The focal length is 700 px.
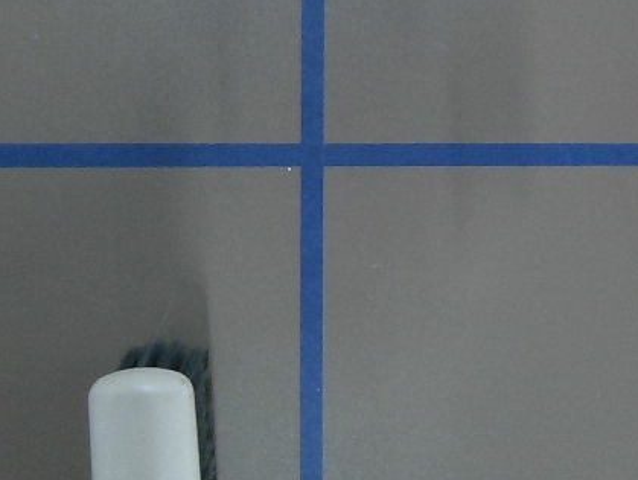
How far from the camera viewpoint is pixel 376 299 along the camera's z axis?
0.31m

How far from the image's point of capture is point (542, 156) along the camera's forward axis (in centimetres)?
30.8

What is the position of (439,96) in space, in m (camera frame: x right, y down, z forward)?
(0.052, -0.062, 0.305)

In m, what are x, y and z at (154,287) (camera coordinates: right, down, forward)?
(-0.071, 0.020, 0.305)

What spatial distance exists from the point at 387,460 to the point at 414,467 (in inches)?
0.50

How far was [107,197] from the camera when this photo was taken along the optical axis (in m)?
0.30

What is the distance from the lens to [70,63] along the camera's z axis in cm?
30.0

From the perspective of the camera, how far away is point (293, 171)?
305 millimetres

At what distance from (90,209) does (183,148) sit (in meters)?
0.05

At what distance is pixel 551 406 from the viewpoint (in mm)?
313

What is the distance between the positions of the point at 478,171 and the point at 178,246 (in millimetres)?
135

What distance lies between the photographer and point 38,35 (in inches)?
11.79

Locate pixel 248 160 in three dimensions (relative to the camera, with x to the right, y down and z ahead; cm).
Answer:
(-3.0, -3.4, 30.4)

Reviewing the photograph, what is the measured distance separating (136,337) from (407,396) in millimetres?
121

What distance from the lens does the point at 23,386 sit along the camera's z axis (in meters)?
0.31

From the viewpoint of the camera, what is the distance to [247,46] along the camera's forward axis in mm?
302

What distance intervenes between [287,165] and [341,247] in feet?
0.14

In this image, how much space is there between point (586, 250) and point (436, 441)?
108 millimetres
